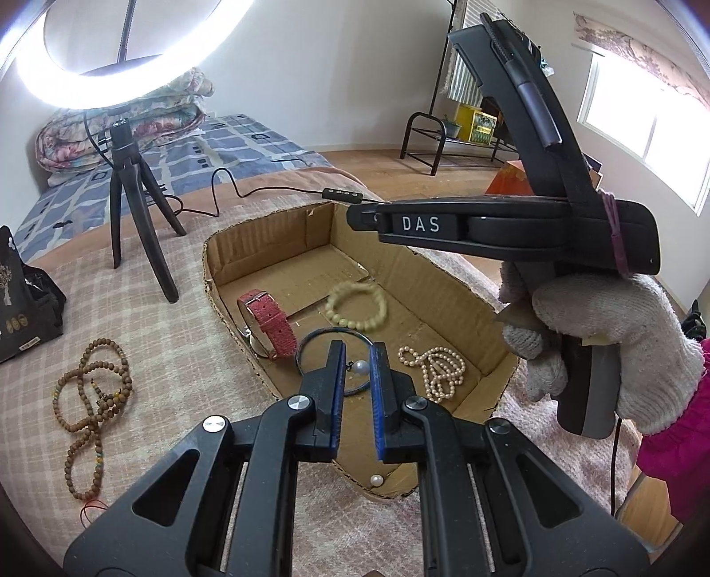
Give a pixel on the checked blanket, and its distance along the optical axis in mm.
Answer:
(177,346), 208 mm

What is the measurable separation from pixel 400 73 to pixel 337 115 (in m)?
0.607

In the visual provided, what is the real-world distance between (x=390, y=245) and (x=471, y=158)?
2.612m

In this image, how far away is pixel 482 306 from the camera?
0.709ft

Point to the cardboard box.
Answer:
[213, 266]

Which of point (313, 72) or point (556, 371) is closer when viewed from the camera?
point (556, 371)

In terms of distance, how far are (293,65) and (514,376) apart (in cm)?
172.2

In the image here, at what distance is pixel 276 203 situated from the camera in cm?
41.8

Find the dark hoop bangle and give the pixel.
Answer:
(310,346)

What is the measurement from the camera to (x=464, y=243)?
8.4 centimetres

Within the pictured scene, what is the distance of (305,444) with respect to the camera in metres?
0.065

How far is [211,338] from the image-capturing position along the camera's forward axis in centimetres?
22.3

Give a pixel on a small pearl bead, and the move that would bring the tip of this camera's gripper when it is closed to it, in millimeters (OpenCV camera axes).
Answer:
(360, 367), offset (5, 39, 91)

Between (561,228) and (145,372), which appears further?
(145,372)

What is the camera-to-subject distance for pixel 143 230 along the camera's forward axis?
0.218 m

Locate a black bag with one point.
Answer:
(22, 310)

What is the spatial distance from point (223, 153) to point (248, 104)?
0.884 m

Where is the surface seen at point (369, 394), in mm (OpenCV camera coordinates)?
(11, 91, 202)

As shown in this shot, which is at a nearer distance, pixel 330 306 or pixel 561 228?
pixel 561 228

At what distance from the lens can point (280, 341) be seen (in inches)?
7.21

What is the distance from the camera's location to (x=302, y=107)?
55.83 inches

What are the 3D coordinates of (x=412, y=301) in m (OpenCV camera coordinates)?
(0.058, 0.022, 0.274)
